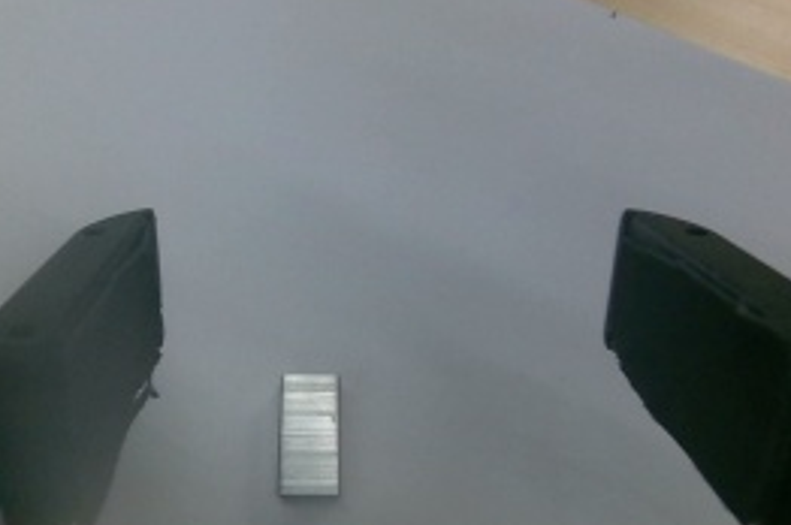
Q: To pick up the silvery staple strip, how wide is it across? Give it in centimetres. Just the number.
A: 1.2
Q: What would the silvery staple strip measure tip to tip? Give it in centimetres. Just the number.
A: 2.4
